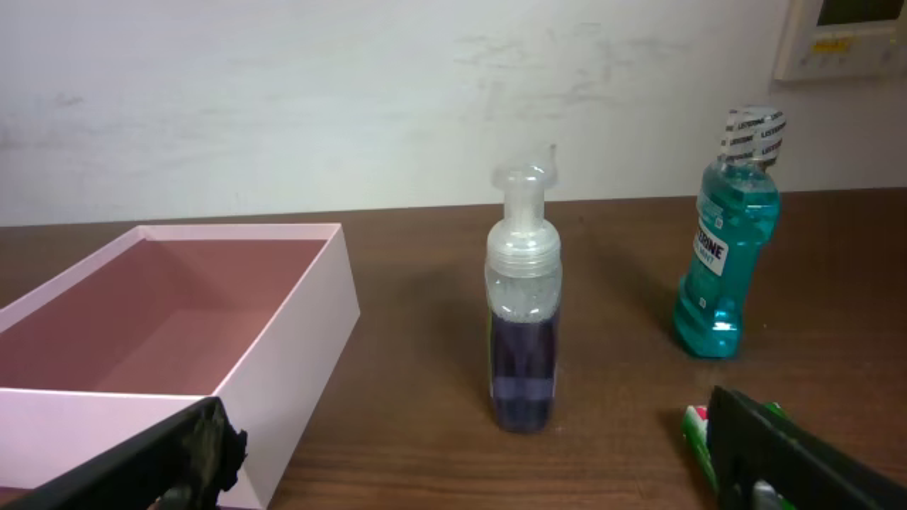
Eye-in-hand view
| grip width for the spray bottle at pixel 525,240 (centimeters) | 4.1 |
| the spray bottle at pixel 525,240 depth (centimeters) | 24.4 |
